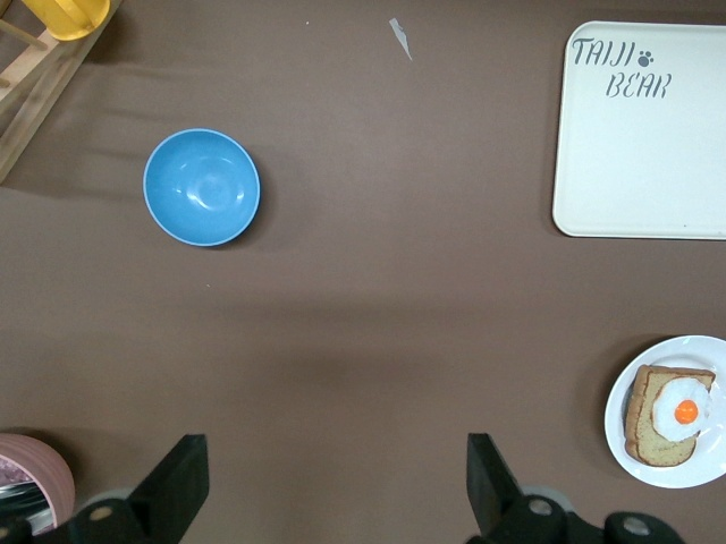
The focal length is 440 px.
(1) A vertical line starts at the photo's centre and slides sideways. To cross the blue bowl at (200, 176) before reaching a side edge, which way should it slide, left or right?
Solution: Left
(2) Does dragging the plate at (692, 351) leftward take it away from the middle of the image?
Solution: No
